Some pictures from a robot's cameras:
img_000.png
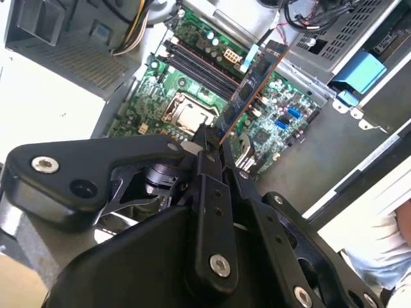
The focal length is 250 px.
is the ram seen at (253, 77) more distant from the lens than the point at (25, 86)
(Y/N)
N
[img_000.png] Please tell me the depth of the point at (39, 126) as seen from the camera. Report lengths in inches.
~9.1 inches
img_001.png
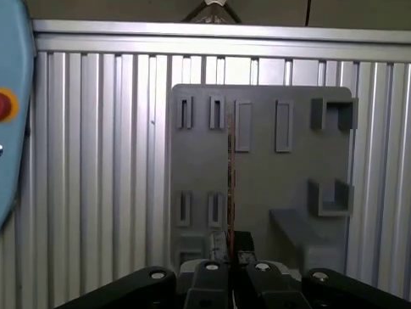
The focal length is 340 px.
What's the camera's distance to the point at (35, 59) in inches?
~14.8 inches
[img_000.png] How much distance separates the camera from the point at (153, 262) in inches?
~2.5 inches
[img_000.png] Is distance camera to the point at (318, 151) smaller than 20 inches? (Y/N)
Y
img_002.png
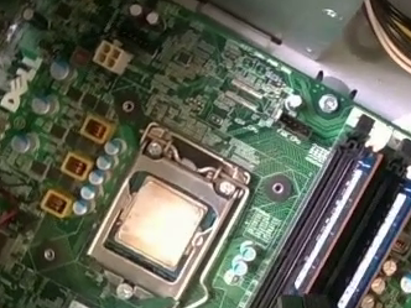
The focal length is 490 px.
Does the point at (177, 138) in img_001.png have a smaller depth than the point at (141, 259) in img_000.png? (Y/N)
N
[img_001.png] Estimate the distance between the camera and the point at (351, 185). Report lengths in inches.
~14.1 inches
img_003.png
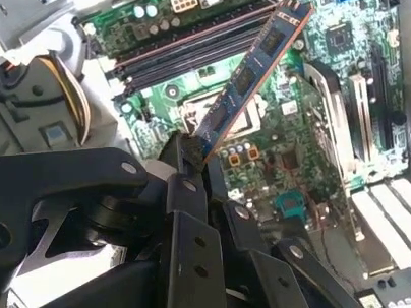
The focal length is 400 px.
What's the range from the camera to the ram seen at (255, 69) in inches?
~5.9 inches
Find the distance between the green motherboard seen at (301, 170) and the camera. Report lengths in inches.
~16.1 inches
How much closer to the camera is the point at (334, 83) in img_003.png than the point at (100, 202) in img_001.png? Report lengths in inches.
4.1 inches
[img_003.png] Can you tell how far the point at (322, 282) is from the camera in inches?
~4.2 inches
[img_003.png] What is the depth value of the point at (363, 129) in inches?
~14.8 inches
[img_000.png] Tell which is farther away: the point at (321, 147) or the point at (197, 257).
the point at (321, 147)
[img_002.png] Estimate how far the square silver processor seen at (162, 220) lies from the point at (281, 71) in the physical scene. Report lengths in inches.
~3.3 inches
